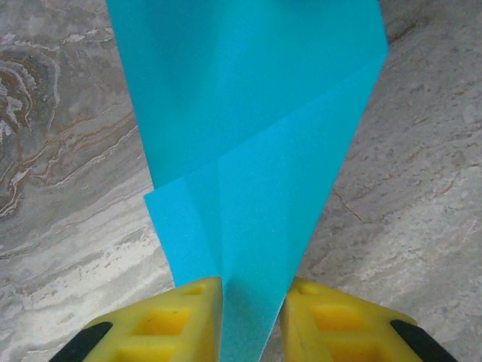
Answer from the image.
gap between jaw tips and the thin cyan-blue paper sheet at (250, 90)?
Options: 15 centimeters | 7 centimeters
7 centimeters
